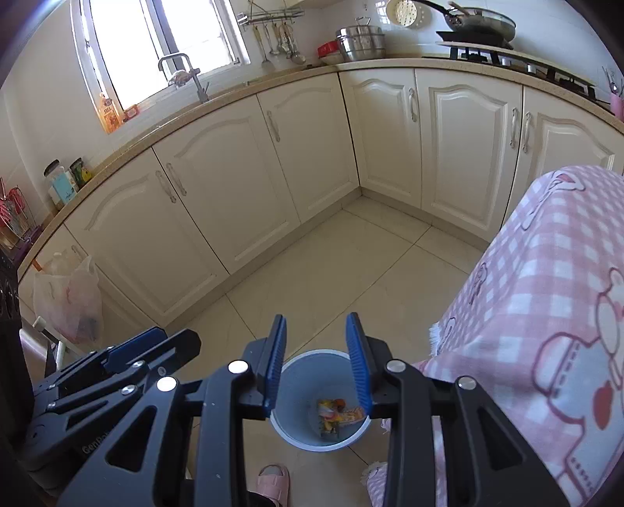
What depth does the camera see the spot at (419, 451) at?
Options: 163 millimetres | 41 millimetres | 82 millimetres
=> 41 millimetres
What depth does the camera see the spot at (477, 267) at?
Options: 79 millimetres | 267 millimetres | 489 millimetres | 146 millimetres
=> 267 millimetres
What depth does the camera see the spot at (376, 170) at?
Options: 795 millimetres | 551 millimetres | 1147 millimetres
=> 1147 millimetres
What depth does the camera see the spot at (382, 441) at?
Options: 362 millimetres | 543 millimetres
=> 543 millimetres
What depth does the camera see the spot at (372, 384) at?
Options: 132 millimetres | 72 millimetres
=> 72 millimetres
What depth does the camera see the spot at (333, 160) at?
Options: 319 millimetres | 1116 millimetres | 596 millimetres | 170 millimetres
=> 1116 millimetres
